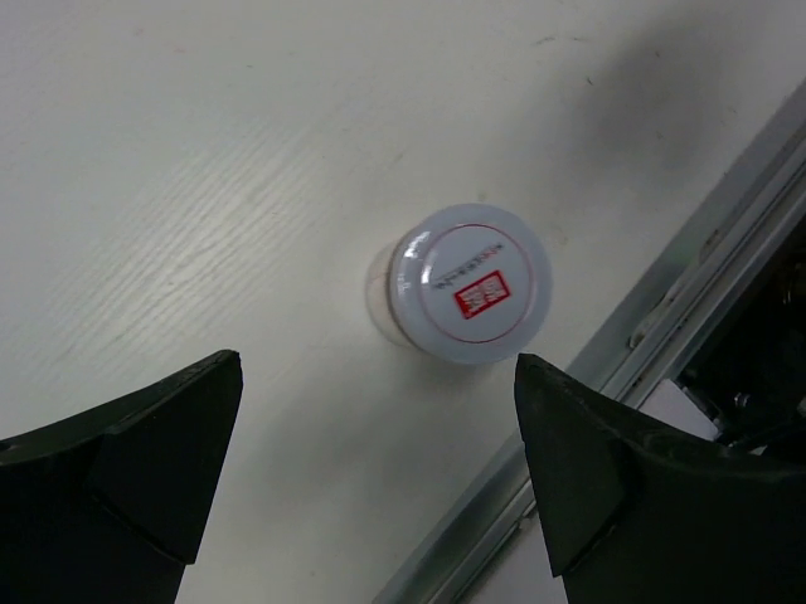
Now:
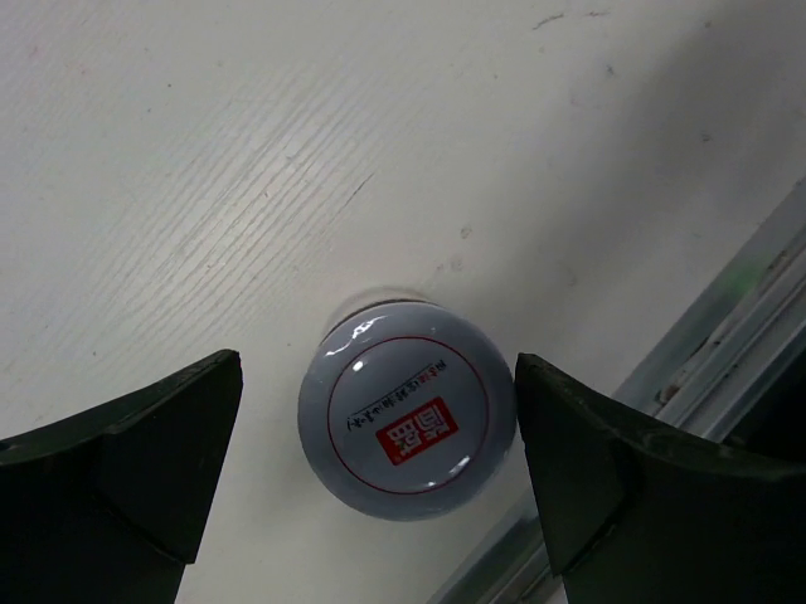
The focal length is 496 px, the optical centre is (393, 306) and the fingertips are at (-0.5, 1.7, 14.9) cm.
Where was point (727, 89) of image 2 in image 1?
[673, 100]
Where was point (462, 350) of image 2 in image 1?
[513, 236]
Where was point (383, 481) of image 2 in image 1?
[460, 332]
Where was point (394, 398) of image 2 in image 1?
[466, 269]
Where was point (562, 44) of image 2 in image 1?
[553, 59]
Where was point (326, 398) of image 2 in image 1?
[416, 279]
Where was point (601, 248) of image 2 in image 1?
[582, 215]
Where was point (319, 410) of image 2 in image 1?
[412, 288]
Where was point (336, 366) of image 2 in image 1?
[417, 259]
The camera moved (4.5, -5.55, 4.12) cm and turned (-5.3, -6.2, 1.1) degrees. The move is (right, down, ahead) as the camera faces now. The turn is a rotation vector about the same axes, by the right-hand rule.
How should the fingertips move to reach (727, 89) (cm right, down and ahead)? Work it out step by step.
Same point in image 1: (673, 100)
Lens distortion: small
Without the rotation = (673, 100) rotated by (5.3, 6.2, -1.1) degrees = (759, 19)
Parallax in y = 19 - 89 = -70 px
Pixels from centre = 19 - 306 = -287 px
Depth = (focal length * move down - pixels from centre * move ahead) / parallax = (496 * (-5.55) - (-287) * 4.12) / (-70) = (-2752.8 - (-1182.44)) / (-70) = -1570.36 / (-70) = 22.4 cm
Right of the camera ≈ 15.3 cm
Down from the camera ≈ -9.9 cm
From the fingertips = (right, down, depth) - fingertips = (15.3, -9.9, 22.4) - (-0.5, 1.7, 14.9) = (15.8, -11.6, 7.5) cm
Is that point where the fingertips would close? no
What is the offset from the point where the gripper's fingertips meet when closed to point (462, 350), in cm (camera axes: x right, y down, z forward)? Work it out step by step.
Same point in image 1: (513, 236)
Lens distortion: small
Without the rotation = (513, 236) rotated by (5.3, 6.2, -1.1) degrees = (572, 182)
Parallax in y = 182 - 350 = -168 px
Pixels from centre = 182 - 306 = -124 px
Depth = (focal length * move down - pixels from centre * move ahead) / parallax = (496 * (-5.55) - (-124) * 4.12) / (-168) = (-2752.8 - (-510.88)) / (-168) = -2241.92 / (-168) = 13.3 cm
Right of the camera = (x - centre x) * depth / focal length = (462 - 393) * 13.3 / 496 = 1.9 cm
Down from the camera = (y - centre y) * depth / focal length = (350 - 306) * 13.3 / 496 = 1.2 cm
From the fingertips = (right, down, depth) - fingertips = (1.9, 1.2, 13.3) - (-0.5, 1.7, 14.9) = (2.4, -0.5, -1.6) cm
Is that point where the fingertips would close? maybe
